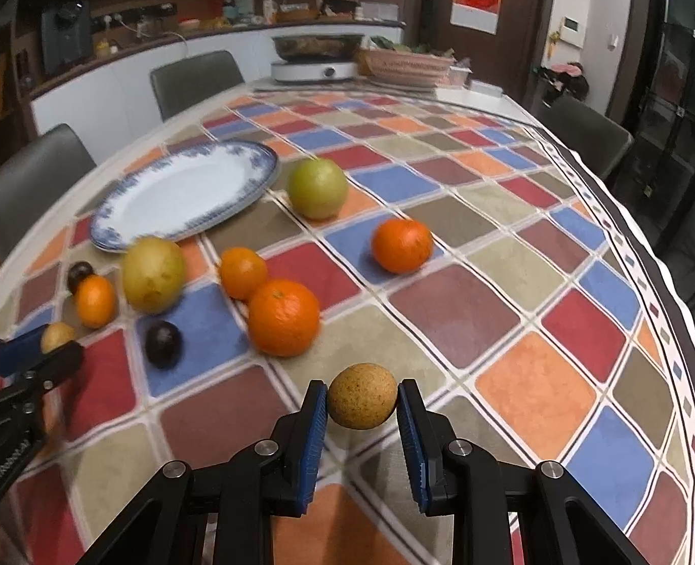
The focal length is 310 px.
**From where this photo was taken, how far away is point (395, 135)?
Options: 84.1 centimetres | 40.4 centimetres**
40.4 centimetres

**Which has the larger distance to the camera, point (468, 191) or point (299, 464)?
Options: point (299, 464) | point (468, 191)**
point (468, 191)

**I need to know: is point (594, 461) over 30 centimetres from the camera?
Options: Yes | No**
No

